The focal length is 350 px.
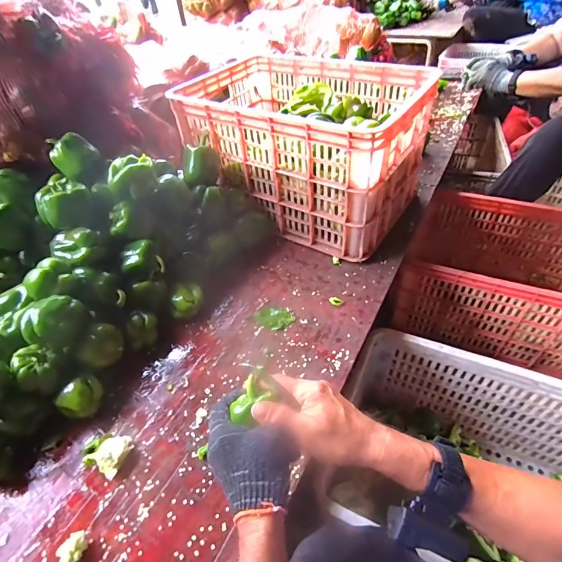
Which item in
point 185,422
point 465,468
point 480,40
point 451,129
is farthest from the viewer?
point 480,40

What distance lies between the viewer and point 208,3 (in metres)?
2.195

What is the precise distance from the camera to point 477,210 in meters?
1.011

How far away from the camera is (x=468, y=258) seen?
1.131m

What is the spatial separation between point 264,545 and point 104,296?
1.516ft

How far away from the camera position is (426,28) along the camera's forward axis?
84.77 inches

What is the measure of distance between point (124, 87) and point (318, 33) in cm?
107.2

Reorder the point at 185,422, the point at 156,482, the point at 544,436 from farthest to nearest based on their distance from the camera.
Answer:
1. the point at 544,436
2. the point at 185,422
3. the point at 156,482

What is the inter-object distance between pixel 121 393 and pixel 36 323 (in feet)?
0.570

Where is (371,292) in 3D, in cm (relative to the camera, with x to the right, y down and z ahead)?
(17.8, 2.2, 69.9)

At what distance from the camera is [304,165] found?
0.676 meters

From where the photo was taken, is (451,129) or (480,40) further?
(480,40)

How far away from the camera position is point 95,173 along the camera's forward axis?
0.655 metres

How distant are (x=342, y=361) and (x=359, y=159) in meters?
0.343

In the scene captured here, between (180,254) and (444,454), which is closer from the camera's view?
(444,454)

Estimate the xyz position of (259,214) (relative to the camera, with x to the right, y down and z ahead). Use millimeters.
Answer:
(-49, -153, 809)

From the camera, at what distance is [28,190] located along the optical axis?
0.664 m

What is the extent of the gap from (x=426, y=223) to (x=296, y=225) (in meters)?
0.524

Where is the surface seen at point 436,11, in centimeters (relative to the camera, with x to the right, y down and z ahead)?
(93.5, -162.2, 212.6)

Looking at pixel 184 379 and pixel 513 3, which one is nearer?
pixel 184 379

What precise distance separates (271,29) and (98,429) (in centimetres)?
169.3

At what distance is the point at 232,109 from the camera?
686mm

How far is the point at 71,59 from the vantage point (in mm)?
650
